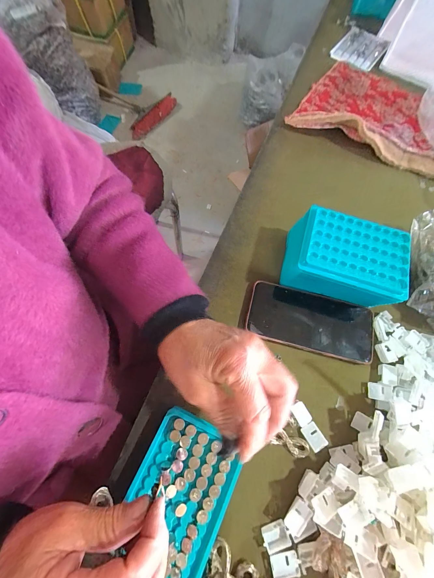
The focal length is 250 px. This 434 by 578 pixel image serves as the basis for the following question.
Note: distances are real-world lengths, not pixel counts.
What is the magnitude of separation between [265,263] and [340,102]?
1.254ft

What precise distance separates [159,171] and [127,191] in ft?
1.467

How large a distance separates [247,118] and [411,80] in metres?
1.007

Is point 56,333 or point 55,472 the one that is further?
point 55,472

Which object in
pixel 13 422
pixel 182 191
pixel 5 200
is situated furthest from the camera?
pixel 182 191

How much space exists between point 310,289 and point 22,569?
353mm

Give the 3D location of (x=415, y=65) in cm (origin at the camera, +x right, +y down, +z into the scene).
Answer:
(43.2, -48.7, 54.3)

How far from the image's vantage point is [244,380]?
18.4cm

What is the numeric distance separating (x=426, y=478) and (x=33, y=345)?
0.367m

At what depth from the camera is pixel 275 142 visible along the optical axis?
45.9 centimetres

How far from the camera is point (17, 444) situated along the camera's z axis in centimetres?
20.9

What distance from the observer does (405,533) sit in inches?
9.06

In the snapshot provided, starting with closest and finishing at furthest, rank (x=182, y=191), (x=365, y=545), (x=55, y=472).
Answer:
(x=365, y=545), (x=55, y=472), (x=182, y=191)

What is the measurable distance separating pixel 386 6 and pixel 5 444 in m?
1.038

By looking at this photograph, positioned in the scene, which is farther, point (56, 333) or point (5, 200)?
point (56, 333)

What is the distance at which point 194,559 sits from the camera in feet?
0.778

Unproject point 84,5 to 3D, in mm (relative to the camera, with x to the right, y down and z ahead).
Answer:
(-682, -1460, 1281)

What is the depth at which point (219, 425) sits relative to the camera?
0.205 m

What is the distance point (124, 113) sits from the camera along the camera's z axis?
144.2 centimetres

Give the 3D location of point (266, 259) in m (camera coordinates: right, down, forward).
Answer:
(0.073, -0.044, 0.371)

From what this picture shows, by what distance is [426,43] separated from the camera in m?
0.501

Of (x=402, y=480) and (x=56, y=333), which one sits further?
(x=402, y=480)

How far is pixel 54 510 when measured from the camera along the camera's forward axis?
0.601ft
